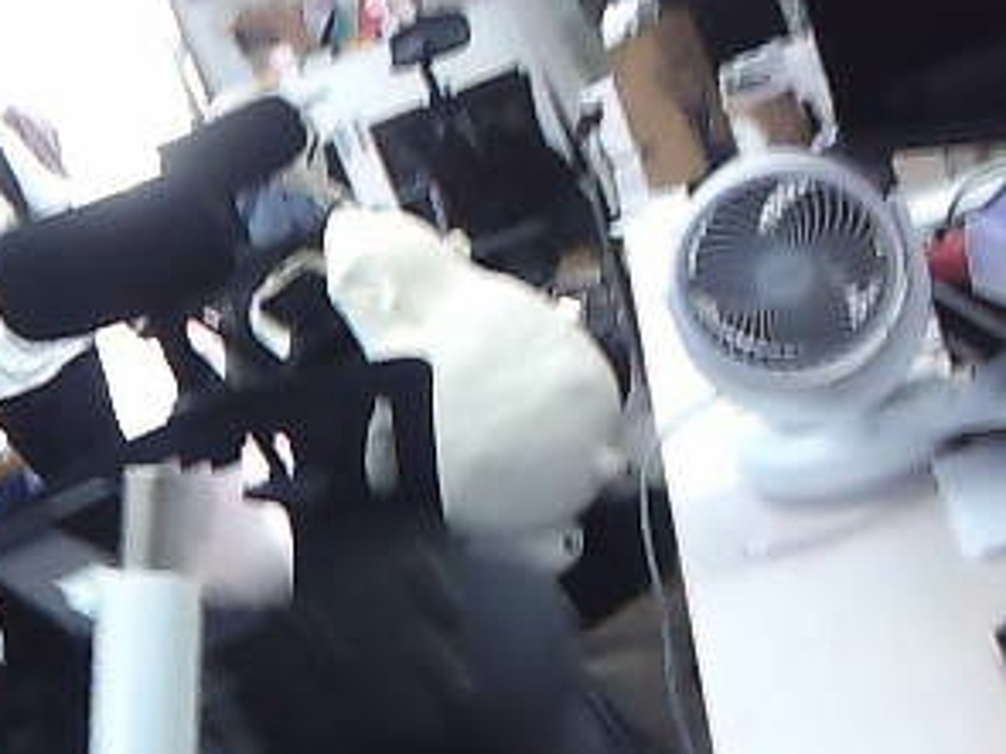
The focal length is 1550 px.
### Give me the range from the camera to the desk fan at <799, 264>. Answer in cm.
140 cm

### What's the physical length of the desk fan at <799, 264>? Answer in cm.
32 cm

